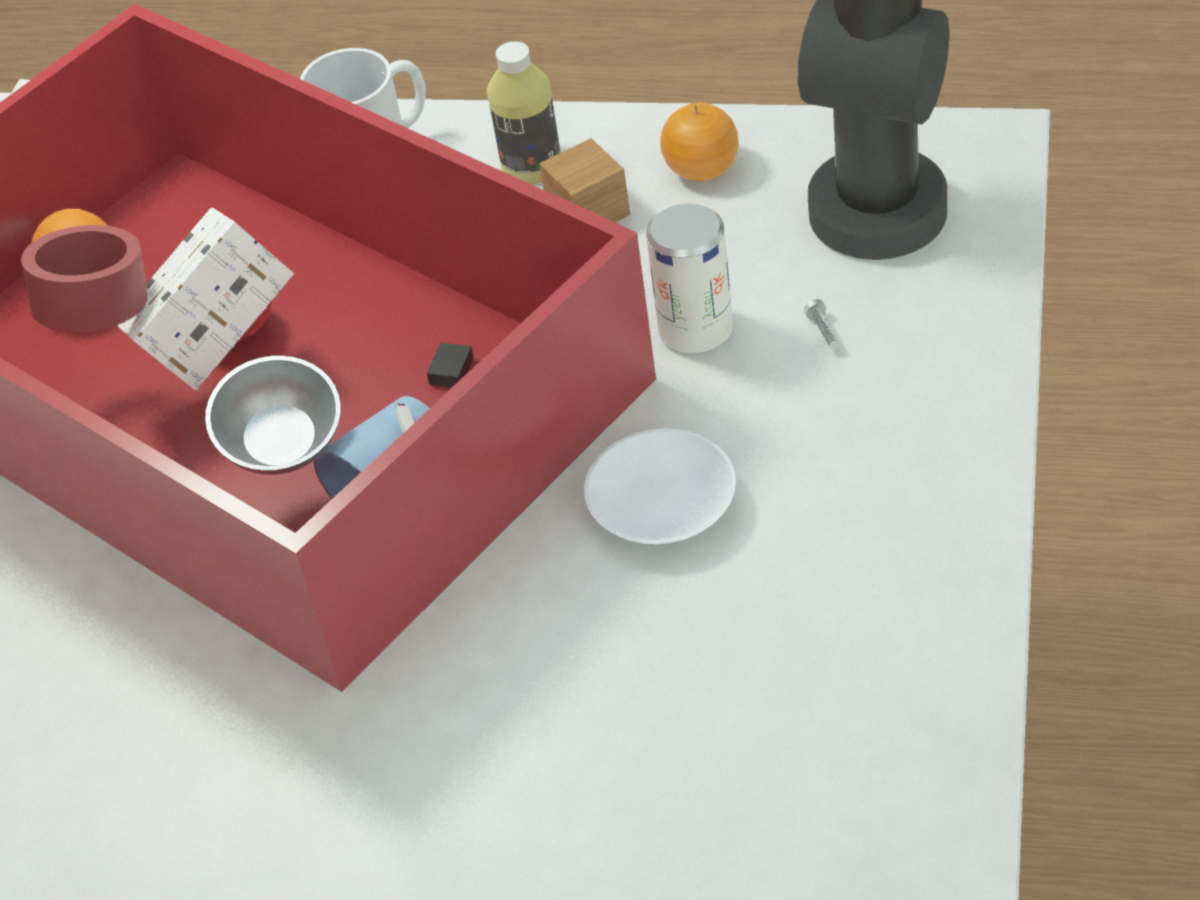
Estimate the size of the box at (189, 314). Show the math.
Physical size ≈ 12.8 cm
Endpoints: (155, 356), (253, 239)
Apparent size = sqrt((253 - 155)^2 + (356 - 239)^2) = 153 px
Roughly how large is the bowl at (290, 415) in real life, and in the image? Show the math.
Physical size ≈ 10.6 cm
Endpoints: (206, 415), (339, 415)
Apparent size = 339 - 206 = 133 px
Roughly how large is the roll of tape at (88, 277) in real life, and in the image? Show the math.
Physical size ≈ 9.6 cm
Endpoints: (26, 288), (143, 269)
Apparent size = sqrt((143 - 26)^2 + (288 - 269)^2) = 119 px
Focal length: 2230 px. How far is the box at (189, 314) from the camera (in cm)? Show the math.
Depth = focal length * physical size / apparent size = 2230 * 12.8 / 153 = 186.6 cm
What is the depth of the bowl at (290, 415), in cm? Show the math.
Depth = focal length * physical size / apparent size = 2230 * 10.6 / 133 = 177.7 cm
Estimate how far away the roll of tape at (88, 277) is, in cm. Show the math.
Depth = focal length * physical size / apparent size = 2230 * 9.6 / 119 = 179.9 cm
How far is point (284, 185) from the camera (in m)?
2.10
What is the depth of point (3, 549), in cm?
186.6
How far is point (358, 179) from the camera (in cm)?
199.8
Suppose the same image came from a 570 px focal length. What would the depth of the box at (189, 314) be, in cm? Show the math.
Depth = focal length * physical size / apparent size = 570 * 12.8 / 153 = 47.7 cm
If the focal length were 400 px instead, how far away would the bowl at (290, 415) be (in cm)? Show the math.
Depth = focal length * physical size / apparent size = 400 * 10.6 / 133 = 31.9 cm
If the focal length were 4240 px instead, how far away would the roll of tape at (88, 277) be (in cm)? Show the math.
Depth = focal length * physical size / apparent size = 4240 * 9.6 / 119 = 342.1 cm
